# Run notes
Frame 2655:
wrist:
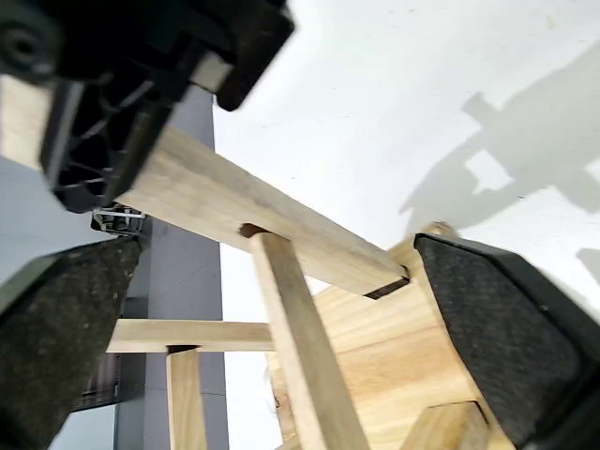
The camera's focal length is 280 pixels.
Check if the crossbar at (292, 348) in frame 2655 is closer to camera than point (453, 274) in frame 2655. no
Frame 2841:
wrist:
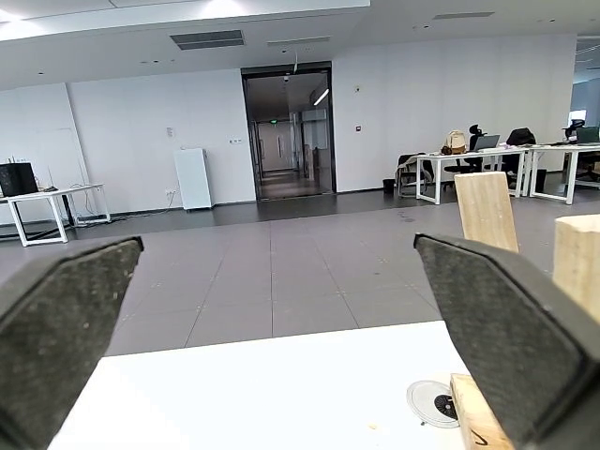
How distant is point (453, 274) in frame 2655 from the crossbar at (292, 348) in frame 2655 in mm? 63 mm
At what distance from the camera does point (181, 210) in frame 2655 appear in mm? 118 mm
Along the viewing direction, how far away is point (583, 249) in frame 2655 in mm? 149 mm
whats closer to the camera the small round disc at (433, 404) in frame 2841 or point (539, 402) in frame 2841 point (539, 402) in frame 2841
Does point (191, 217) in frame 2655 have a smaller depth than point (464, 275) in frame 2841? no
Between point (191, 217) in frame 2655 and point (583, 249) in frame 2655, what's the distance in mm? 199 mm
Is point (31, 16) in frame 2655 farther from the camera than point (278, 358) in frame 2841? no
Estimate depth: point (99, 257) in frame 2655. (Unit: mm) 75 mm
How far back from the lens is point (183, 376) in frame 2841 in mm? 370 mm
